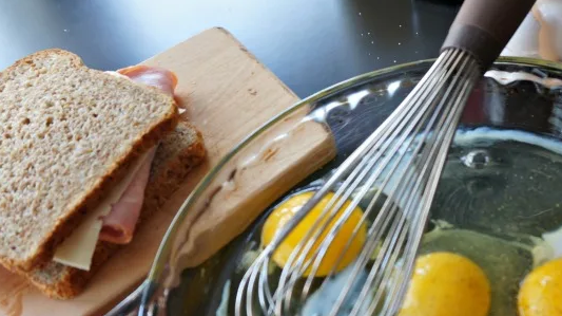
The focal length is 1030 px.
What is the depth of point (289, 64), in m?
0.501
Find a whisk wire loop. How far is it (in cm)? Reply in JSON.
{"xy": [384, 229], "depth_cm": 39.2}
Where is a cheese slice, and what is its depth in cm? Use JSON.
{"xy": [82, 234], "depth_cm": 42.7}
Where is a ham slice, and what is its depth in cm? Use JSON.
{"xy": [112, 221], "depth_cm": 42.7}
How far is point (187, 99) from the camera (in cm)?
48.0
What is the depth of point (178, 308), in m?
0.389
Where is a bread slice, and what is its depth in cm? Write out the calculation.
Pixel: (155, 196)
Opposite edges: (50, 295), (201, 136)
Apparent span = sqrt((201 - 50)**2 + (295 - 136)**2) = 219 px
Real span ~ 9.5 cm
Distance = focal length * real span / apparent span = 1030 * 9.5 / 219 = 44.7 cm
